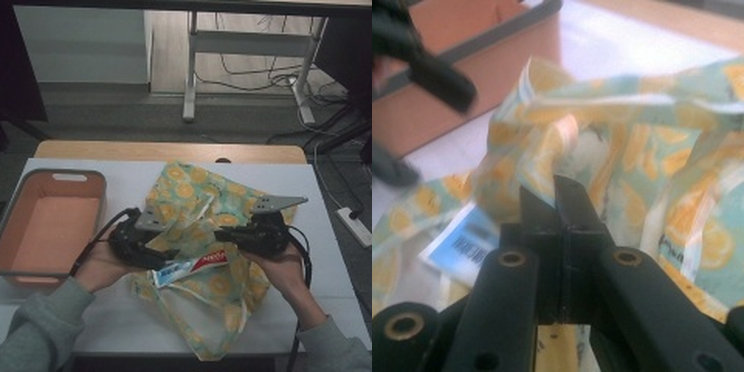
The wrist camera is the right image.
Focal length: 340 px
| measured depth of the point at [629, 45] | 42 centimeters |
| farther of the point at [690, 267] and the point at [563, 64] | the point at [563, 64] |
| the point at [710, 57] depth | 38 centimeters |
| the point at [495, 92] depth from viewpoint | 36 centimeters |
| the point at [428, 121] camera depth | 33 centimeters |
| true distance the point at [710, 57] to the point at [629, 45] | 9 centimeters |
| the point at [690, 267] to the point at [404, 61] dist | 21 centimeters |
